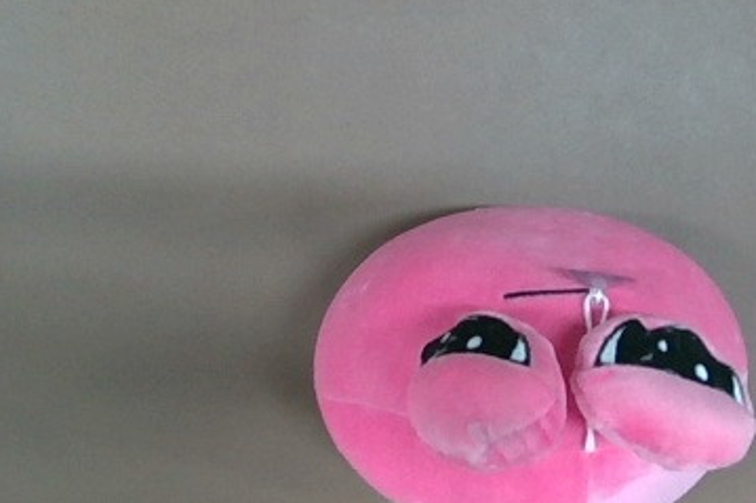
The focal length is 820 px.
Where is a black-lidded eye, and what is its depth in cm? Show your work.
Location: (483, 335)
Endpoints: (439, 338), (525, 340)
Size in pixels = sqrt((525 - 439)^2 + (340 - 338)^2) = 86 px
Actual size: about 2.8 cm
Depth = focal length * actual size / size in pixels = 820 * 2.8 / 86 = 26.7 cm
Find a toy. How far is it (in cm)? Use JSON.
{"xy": [529, 373], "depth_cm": 24.4}
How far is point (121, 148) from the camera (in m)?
0.414
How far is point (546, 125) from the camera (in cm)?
41.1
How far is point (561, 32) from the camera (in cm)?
40.4
